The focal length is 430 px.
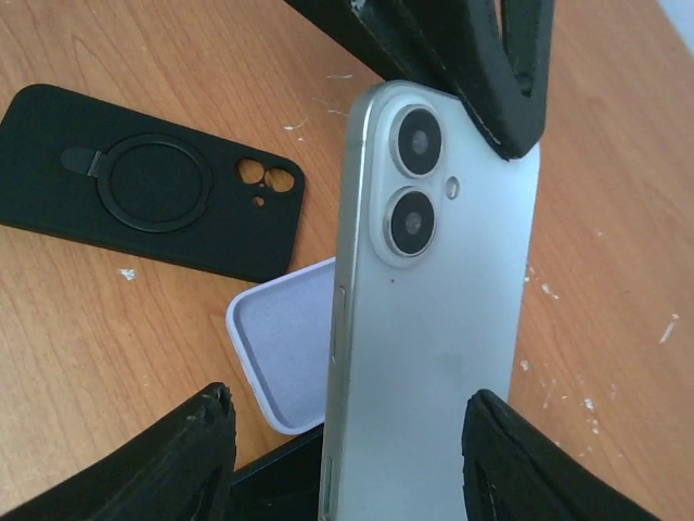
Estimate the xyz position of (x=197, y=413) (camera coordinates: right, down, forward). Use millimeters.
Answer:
(-27, 28, 76)

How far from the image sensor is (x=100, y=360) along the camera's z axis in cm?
19.6

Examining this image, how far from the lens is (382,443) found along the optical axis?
0.100 m

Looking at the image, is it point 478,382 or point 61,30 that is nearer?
point 478,382

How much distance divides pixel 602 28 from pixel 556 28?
0.218 ft

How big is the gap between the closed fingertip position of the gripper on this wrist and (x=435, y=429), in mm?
29

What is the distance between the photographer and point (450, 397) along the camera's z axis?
0.114 m

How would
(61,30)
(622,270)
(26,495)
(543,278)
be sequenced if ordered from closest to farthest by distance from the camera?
(26,495) → (61,30) → (543,278) → (622,270)

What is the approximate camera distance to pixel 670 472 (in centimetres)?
28.9

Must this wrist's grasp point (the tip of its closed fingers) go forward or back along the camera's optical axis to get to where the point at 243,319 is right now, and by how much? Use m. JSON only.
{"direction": "forward", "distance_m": 0.123}

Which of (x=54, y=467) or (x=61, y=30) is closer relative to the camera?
(x=54, y=467)

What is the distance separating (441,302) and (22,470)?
18.9cm

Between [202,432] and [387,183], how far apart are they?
60mm

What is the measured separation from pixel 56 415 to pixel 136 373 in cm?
3.5

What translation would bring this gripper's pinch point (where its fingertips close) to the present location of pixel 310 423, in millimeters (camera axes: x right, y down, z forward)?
(-19, 49, 112)

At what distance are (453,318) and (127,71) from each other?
235 millimetres

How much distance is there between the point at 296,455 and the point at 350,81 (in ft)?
0.773

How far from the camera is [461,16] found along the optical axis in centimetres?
8.3

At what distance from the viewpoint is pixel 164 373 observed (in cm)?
20.3

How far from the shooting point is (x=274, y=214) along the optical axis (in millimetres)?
235

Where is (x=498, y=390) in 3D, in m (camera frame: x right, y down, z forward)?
(0.046, 0.040, 0.128)

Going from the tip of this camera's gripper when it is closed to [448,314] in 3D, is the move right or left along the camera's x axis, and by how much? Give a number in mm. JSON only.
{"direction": "right", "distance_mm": 25}

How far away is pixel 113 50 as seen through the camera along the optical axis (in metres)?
0.241

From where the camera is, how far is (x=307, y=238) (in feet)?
0.815

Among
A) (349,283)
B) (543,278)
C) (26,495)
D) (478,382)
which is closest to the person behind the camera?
(349,283)

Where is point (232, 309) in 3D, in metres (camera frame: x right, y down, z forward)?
(-0.057, 0.026, 0.211)
